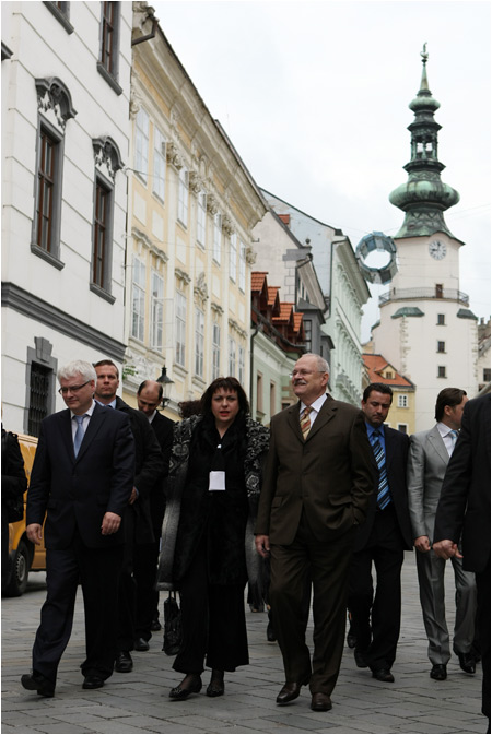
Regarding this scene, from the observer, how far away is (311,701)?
271 inches

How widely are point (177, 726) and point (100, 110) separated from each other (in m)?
16.2

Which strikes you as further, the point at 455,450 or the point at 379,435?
the point at 379,435

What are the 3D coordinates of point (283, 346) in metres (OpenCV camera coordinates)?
(1.47, -0.81, 47.72)

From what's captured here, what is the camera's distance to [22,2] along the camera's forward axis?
16.9 metres

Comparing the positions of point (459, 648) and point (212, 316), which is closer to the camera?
point (459, 648)

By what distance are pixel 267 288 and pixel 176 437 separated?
38456 mm

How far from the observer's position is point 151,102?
27453 mm

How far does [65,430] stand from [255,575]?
1.42 meters

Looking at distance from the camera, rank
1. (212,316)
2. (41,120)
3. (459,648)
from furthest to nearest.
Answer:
1. (212,316)
2. (41,120)
3. (459,648)

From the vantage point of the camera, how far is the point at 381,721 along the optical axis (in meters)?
6.30

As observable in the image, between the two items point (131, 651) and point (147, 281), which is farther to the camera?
point (147, 281)

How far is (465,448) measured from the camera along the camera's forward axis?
5574 millimetres

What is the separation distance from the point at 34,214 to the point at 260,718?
39.7ft

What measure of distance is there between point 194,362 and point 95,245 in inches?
460

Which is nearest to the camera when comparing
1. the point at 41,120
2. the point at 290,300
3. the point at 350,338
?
the point at 41,120

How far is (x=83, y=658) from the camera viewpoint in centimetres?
859

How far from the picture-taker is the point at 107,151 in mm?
21078

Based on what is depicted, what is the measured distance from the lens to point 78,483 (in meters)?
7.20

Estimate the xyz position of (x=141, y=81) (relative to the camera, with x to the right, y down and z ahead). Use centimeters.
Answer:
(-226, -620, 2652)

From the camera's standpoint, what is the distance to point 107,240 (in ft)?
70.0

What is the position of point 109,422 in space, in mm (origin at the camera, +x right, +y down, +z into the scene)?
(-820, 329, 7387)

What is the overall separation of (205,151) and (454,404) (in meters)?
25.6
